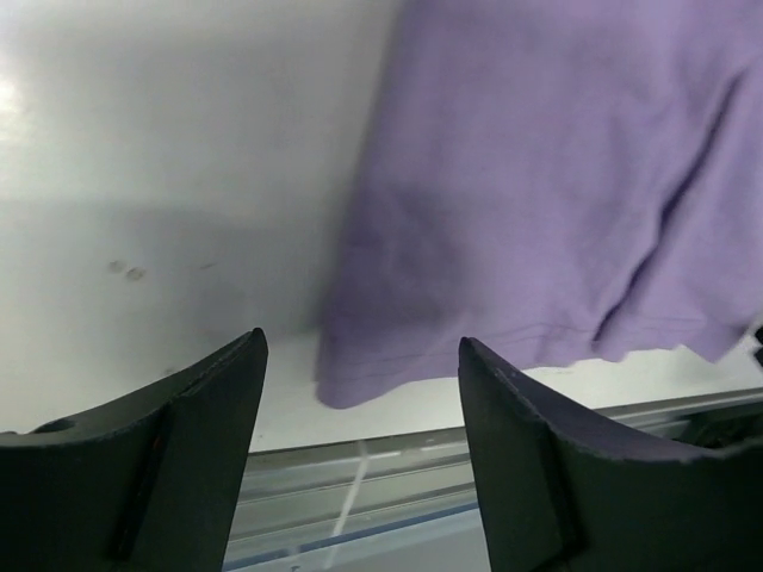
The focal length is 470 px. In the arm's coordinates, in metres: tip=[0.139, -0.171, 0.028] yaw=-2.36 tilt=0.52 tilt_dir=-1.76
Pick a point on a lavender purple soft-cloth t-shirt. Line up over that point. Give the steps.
Lavender purple soft-cloth t-shirt: pixel (557, 207)
Spot straight below the gripper: (336, 306)
Gap right in the picture: about 0.093 m
Gap up in the picture: about 0.022 m
Picture right, in the arm's axes = (cos(yaw), sin(yaw)) = (cos(-2.36), sin(-2.36)) = (-0.710, -0.704)
Picture up, in the arm's axes = (-sin(yaw), cos(yaw)) = (0.704, -0.710)
Move = gap right * picture right + gap up * picture up = 0.093 * (-0.710, -0.704) + 0.022 * (0.704, -0.710) = (-0.051, -0.081) m
New position = tip + move = (0.139, -0.171) + (-0.051, -0.081) = (0.088, -0.252) m
Distance to move = sqrt((-0.051)^2 + (-0.081)^2) = 0.096 m
Already lined up (within 0.02 m)? 0.096 >= 0.02, so no
